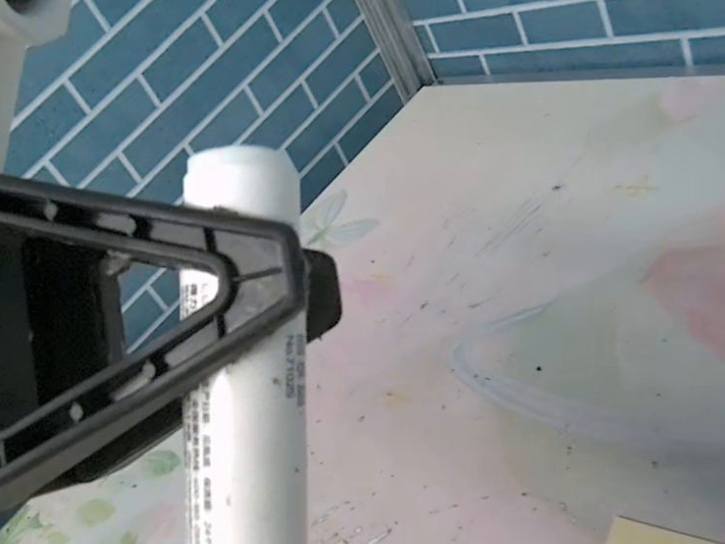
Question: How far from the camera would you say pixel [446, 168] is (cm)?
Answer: Approximately 67.1 centimetres.

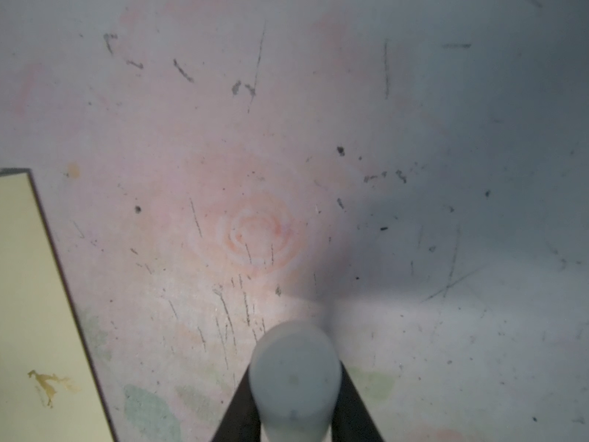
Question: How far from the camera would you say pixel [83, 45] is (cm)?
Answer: Approximately 10.3 centimetres.

